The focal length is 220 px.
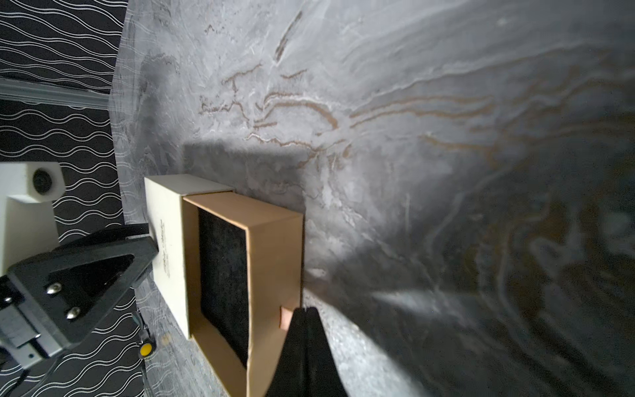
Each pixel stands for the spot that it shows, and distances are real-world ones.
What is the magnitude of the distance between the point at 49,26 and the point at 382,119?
0.626m

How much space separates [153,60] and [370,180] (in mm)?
301

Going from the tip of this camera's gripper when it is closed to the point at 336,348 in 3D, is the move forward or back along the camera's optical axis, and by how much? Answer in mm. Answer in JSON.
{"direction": "back", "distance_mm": 25}

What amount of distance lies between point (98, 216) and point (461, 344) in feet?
2.702

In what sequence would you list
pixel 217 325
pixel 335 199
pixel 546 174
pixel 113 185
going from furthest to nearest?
pixel 113 185 > pixel 217 325 > pixel 335 199 > pixel 546 174

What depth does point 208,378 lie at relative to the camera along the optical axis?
229 millimetres

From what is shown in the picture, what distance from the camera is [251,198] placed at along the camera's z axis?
0.135m

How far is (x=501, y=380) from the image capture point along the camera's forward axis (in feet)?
0.201

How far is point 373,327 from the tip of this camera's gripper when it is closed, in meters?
0.026

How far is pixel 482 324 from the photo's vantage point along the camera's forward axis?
6.3 centimetres

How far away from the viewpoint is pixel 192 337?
0.529 ft

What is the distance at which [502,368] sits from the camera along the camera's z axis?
6.1 cm

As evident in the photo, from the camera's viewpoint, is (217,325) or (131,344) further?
(131,344)

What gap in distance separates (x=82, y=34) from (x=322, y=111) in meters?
0.586

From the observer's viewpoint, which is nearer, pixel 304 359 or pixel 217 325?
pixel 304 359

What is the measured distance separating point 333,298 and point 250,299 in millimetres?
37

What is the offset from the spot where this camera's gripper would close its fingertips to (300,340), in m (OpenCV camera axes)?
(-0.003, -0.005, -0.020)

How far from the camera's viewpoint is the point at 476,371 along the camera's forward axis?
0.213 ft

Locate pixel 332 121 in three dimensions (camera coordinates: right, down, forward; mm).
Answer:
(10, -28, 92)

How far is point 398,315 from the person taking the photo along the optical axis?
0.262 ft

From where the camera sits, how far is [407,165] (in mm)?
73

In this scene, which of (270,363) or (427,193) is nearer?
(427,193)

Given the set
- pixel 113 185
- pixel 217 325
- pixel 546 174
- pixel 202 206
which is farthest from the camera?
pixel 113 185

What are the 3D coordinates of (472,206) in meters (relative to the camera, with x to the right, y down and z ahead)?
(0.046, 0.003, 0.062)

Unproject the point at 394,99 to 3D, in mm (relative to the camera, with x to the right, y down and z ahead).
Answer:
(29, -30, 74)

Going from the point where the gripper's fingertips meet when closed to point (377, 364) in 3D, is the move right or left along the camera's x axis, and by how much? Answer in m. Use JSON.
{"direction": "right", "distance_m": 0.027}

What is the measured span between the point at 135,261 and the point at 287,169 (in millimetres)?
167
